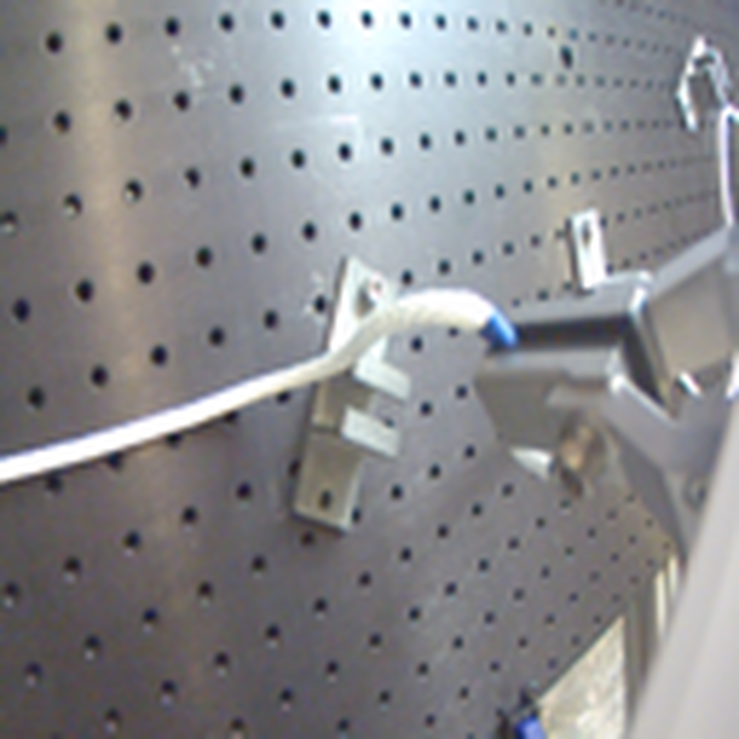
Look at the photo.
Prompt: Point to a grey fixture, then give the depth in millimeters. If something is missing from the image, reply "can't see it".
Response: (x=355, y=412), 244 mm

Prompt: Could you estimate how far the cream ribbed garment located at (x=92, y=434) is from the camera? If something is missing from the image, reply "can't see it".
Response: can't see it

